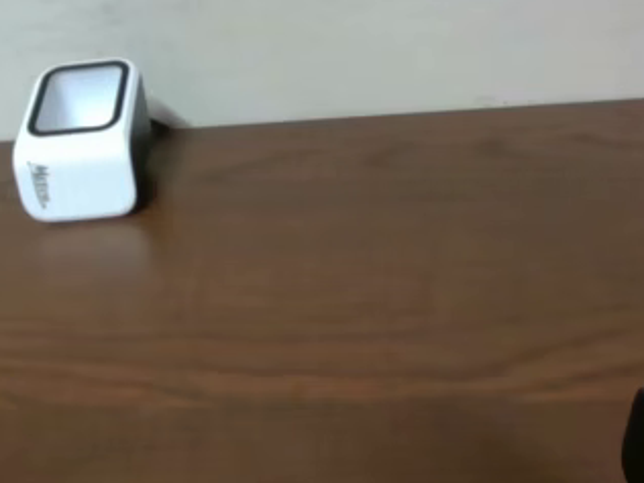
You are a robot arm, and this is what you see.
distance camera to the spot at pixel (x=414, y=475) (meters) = 0.284
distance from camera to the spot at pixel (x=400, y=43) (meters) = 0.562
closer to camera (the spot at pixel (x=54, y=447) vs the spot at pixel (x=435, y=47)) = spot at pixel (x=54, y=447)
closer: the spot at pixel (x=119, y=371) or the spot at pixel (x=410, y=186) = spot at pixel (x=119, y=371)
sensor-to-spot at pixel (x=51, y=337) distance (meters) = 0.377
